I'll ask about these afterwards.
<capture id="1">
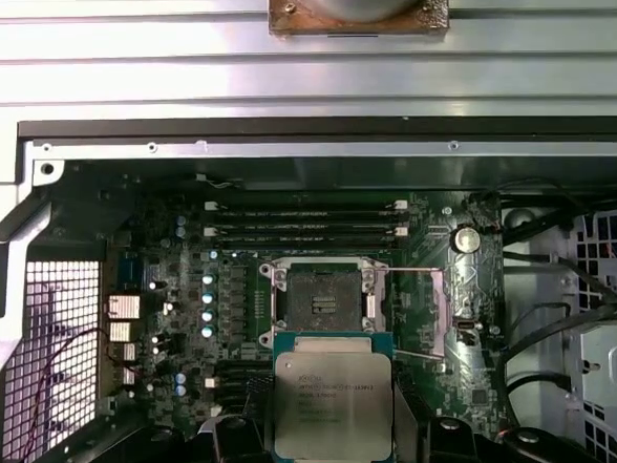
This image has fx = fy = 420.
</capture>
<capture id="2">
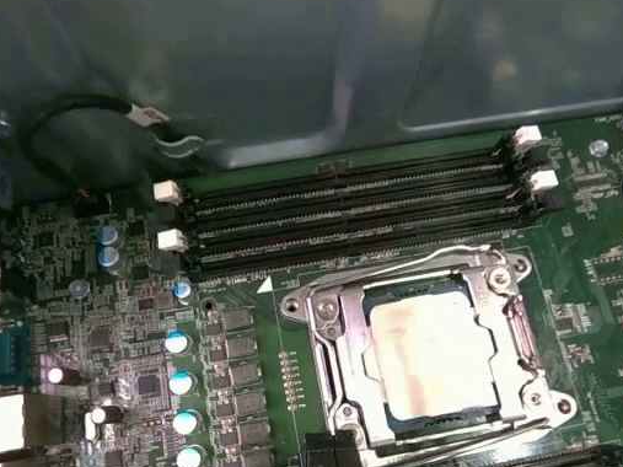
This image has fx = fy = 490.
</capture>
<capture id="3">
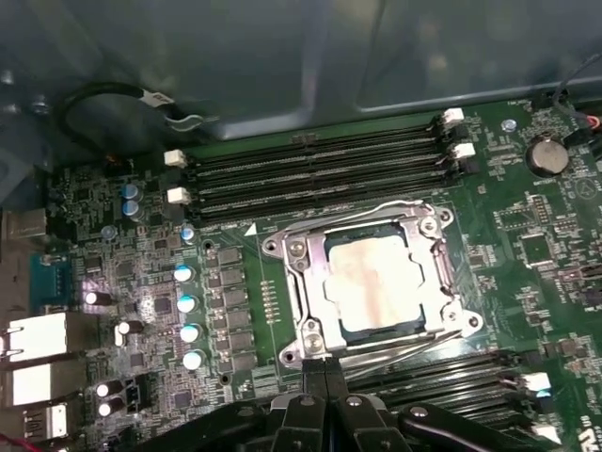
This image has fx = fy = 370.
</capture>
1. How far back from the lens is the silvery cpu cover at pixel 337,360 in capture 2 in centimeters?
17.9
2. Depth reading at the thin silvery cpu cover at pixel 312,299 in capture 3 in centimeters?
18.3
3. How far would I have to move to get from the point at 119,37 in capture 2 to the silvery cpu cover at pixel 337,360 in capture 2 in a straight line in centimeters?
12.7
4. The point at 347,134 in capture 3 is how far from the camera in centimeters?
20.8
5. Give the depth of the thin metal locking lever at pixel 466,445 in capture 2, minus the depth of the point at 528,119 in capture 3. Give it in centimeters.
-4.4
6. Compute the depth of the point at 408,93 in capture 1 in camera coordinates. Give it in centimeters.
35.7
